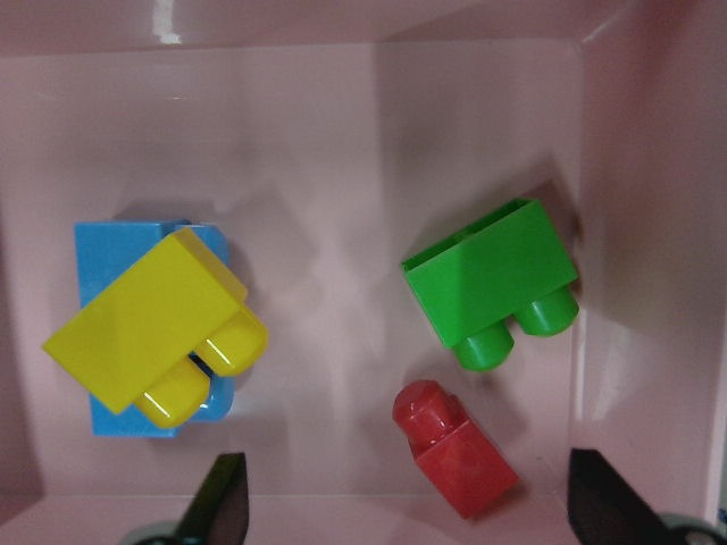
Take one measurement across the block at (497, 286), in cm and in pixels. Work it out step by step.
Physical span ~ 6.2 cm
Opposite edges: (431, 323), (565, 250)
Span in pixels = sqrt((565 - 431)**2 + (323 - 250)**2) = 153 px
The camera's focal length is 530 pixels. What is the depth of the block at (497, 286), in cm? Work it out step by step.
Distance = focal length * physical span / span in pixels = 530 * 6.2 / 153 = 21.5 cm
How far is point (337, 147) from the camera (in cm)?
24.3
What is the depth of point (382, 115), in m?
0.240
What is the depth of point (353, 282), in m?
0.253
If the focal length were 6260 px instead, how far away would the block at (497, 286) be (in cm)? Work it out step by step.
Distance = focal length * physical span / span in pixels = 6260 * 6.2 / 153 = 253.7 cm
